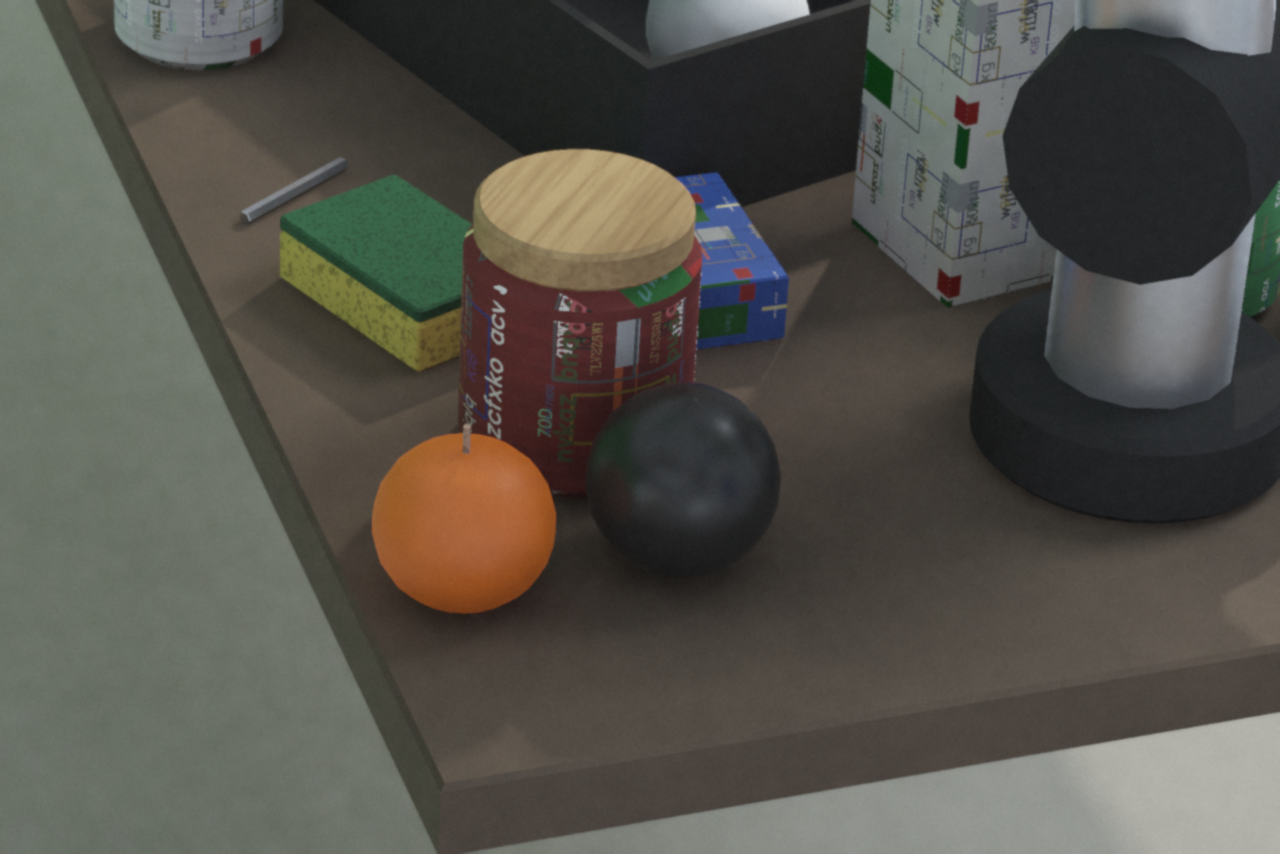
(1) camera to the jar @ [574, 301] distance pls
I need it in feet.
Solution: 4.7
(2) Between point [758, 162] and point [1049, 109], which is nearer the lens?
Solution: point [1049, 109]
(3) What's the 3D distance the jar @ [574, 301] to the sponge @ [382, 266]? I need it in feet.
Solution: 0.5
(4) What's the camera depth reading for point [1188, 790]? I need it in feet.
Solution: 8.2
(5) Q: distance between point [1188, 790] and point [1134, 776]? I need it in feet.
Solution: 0.1
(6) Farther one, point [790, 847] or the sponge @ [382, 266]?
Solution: point [790, 847]
